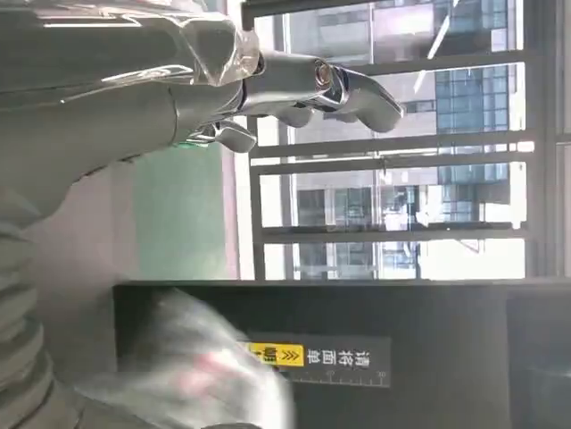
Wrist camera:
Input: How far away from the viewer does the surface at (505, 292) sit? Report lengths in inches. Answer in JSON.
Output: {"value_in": 12.9}
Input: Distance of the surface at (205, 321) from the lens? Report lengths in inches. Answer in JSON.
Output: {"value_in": 15.5}
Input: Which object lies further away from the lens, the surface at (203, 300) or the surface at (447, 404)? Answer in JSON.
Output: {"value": "surface at (203, 300)"}
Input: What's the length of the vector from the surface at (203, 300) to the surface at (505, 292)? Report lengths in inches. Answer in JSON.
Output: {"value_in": 11.4}
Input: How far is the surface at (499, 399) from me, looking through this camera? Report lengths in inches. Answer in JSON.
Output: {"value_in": 12.6}
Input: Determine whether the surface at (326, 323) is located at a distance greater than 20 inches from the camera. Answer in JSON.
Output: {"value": false}
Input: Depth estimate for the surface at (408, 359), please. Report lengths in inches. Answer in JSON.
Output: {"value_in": 13.5}
